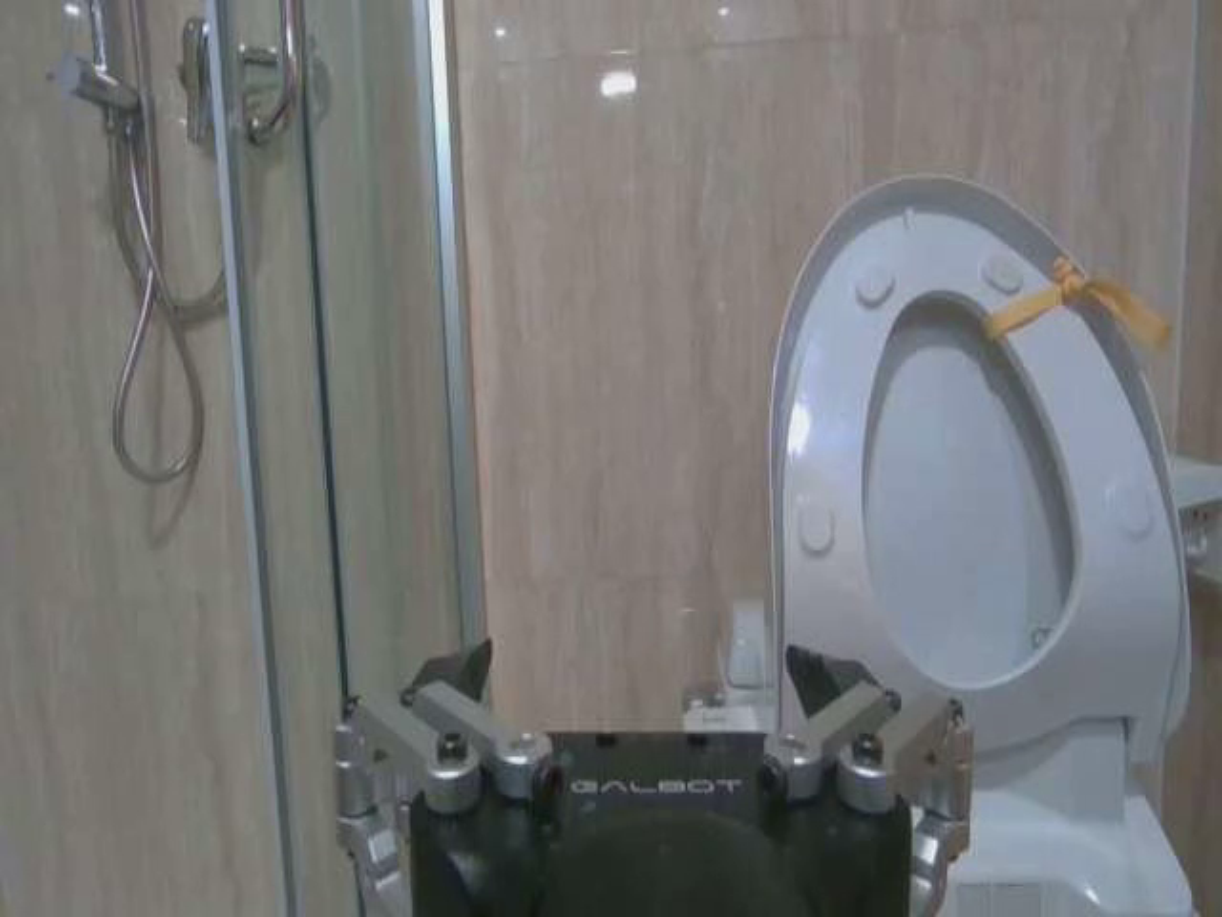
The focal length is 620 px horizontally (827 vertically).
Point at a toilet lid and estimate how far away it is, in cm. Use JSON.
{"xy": [978, 530], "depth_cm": 65.7}
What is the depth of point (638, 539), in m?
0.960
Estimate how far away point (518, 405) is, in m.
0.967
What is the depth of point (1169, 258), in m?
0.887
